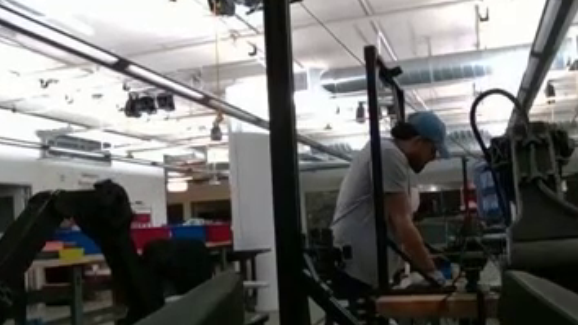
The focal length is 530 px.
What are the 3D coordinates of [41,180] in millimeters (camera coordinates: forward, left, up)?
(5758, 2578, -200)

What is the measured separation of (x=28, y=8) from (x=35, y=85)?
8.378 ft

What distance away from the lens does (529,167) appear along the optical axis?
1.655 ft

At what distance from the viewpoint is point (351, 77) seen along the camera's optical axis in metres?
5.647

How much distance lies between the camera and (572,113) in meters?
5.546

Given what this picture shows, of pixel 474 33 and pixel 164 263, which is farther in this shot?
pixel 474 33

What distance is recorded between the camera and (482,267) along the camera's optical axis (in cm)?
178.4

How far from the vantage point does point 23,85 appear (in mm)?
5774

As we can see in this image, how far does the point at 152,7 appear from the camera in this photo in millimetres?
3921

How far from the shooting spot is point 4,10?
3041mm

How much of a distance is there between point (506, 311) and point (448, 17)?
4928 millimetres

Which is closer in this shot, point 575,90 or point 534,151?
point 534,151

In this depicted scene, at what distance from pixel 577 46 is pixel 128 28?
12.766 feet

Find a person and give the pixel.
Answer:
(356,211)

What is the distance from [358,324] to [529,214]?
0.387 m

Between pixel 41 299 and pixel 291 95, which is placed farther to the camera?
pixel 41 299

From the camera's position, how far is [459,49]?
17.637 ft

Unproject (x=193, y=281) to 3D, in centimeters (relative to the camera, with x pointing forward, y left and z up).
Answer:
(311.2, 55.3, -70.1)
